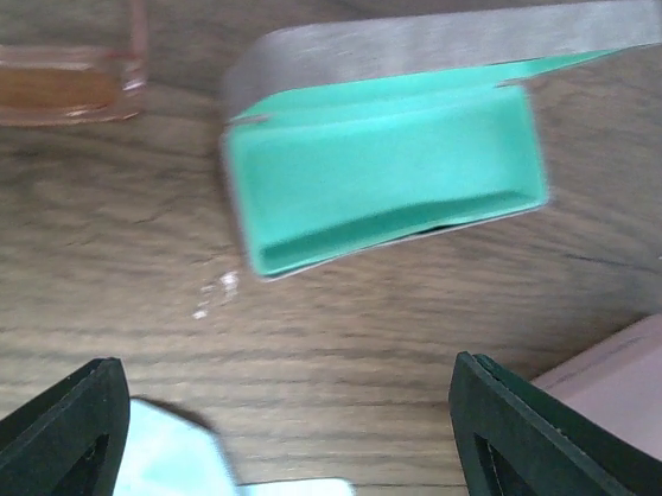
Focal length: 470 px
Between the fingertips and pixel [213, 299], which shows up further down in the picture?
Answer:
The fingertips.
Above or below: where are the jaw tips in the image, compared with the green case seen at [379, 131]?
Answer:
Below.
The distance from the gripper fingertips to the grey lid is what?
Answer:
8.6 cm.
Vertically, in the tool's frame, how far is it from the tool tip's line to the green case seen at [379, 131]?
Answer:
Up 1.4 cm.
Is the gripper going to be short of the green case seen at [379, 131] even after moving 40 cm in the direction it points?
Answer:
No.
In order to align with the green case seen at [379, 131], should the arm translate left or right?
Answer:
Right.
